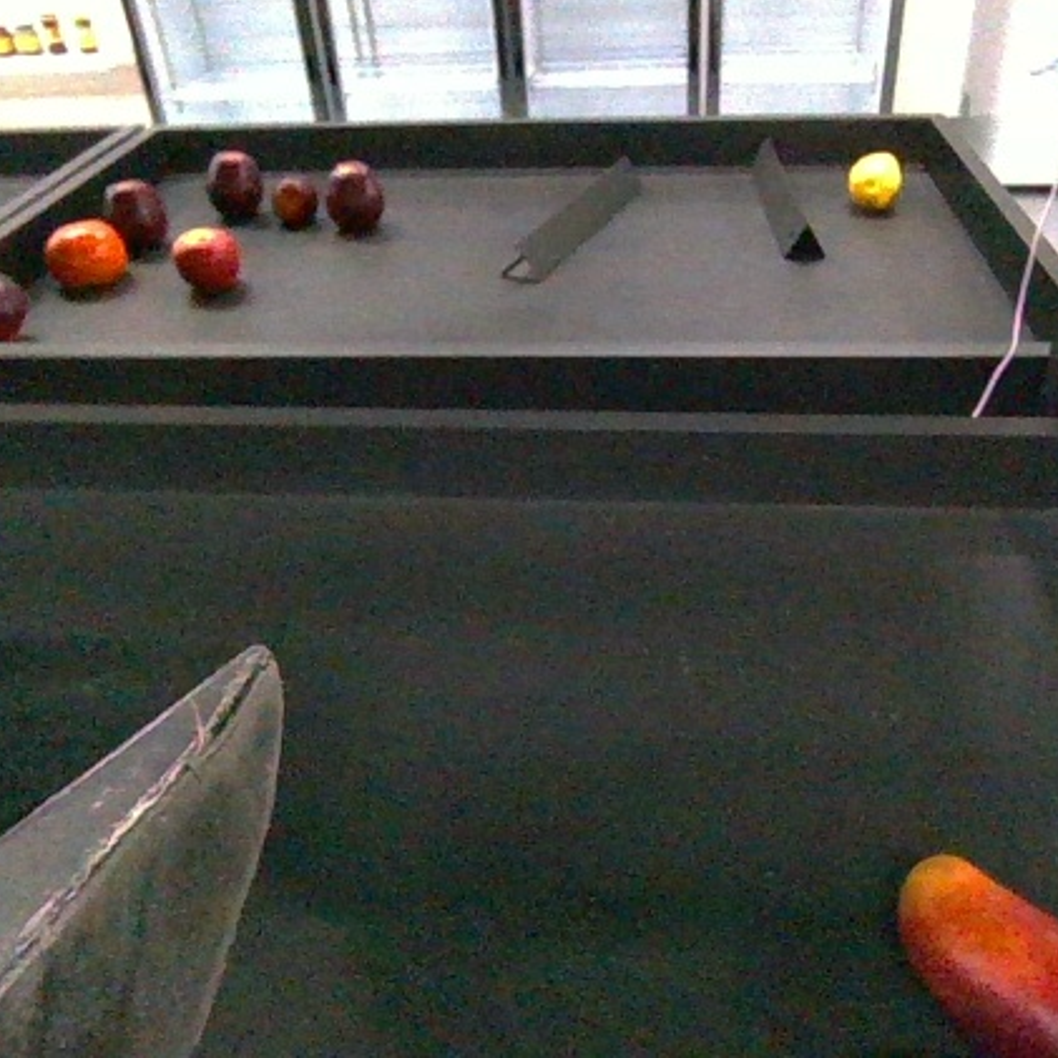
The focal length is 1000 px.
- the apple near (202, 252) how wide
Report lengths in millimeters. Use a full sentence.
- The real width of the apple near (202, 252) is roughly 73 millimeters.
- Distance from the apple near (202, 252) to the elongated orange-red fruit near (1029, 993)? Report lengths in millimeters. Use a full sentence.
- A string stretched from the elongated orange-red fruit near (1029, 993) to the apple near (202, 252) would measure 1085 millimeters.
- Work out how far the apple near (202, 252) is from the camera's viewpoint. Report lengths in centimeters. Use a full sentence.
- The camera sees the apple near (202, 252) at a depth of 115.3 centimeters.
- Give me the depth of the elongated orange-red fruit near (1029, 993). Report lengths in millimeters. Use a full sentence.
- The elongated orange-red fruit near (1029, 993) sits 428 millimeters from the camera.
